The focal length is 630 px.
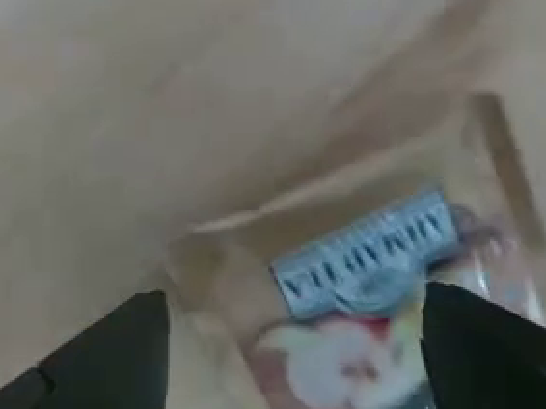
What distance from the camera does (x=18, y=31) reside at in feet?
0.325

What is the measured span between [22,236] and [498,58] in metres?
0.091

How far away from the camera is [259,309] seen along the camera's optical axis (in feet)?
0.379

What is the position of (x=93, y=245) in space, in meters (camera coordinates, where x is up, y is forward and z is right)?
(-0.007, 0.110, -0.032)

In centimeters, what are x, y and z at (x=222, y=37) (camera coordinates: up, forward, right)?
(2.8, 10.5, -0.9)

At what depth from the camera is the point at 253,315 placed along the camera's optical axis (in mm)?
116

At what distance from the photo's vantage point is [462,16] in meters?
0.112

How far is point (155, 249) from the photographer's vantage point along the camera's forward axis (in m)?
0.112

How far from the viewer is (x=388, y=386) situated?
0.121 metres

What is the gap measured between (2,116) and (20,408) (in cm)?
5.6

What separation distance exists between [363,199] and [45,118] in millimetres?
58

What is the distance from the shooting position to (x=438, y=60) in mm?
113

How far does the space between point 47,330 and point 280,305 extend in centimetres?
4.3

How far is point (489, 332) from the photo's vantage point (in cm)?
8.4

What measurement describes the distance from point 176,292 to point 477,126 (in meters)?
0.063

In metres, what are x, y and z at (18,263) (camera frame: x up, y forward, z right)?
(-0.010, 0.108, -0.045)

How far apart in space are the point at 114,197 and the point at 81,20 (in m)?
0.030

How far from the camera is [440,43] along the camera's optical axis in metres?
0.113

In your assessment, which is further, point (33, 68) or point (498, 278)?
point (498, 278)
